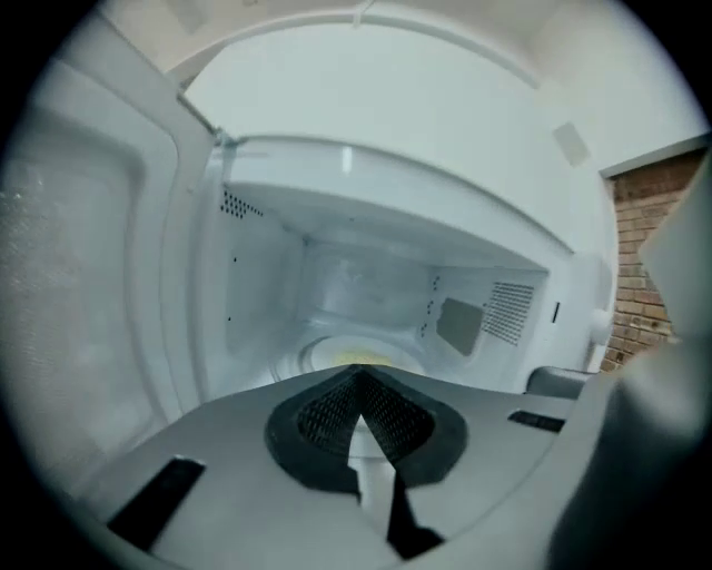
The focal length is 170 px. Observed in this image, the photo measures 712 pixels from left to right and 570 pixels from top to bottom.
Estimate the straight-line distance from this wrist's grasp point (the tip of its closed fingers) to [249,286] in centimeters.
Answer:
13.1

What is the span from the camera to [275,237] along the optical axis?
184mm

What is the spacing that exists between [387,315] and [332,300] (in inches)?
4.79

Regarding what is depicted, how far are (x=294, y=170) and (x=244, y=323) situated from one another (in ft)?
0.481

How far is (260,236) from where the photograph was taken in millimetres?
151

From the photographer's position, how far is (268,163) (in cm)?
8.0

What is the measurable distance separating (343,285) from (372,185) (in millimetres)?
255

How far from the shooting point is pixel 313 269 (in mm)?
323

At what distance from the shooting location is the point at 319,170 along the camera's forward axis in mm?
85

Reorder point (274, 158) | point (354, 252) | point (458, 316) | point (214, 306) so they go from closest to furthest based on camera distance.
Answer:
point (274, 158) → point (214, 306) → point (458, 316) → point (354, 252)

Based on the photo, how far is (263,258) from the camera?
165mm

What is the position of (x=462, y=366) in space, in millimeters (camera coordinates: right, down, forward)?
(156, 126, 213)

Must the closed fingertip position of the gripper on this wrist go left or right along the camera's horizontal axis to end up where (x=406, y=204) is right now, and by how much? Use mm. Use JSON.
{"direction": "right", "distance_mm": 21}

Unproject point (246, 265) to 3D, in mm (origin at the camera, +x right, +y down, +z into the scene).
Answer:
(-102, -16, 137)

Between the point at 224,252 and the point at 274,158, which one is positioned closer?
the point at 274,158

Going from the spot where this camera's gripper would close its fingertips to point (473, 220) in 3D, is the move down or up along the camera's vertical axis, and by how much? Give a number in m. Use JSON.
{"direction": "up", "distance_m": 0.095}

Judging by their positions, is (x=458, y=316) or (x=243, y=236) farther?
(x=458, y=316)

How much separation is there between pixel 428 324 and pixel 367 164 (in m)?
0.322

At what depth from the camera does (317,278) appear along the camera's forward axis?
32.7 centimetres

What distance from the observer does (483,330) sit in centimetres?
19.5

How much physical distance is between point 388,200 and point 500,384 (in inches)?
9.19

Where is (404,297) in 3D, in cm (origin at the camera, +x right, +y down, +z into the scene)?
(9.8, 3.2, 34.6)

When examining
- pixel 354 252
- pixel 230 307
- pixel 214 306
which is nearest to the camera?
pixel 214 306

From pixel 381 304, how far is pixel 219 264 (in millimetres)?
292

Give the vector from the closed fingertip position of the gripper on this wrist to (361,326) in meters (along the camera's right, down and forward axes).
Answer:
(-0.001, 0.038, 0.233)

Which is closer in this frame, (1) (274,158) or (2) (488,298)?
(1) (274,158)

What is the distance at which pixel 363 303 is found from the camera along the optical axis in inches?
13.49
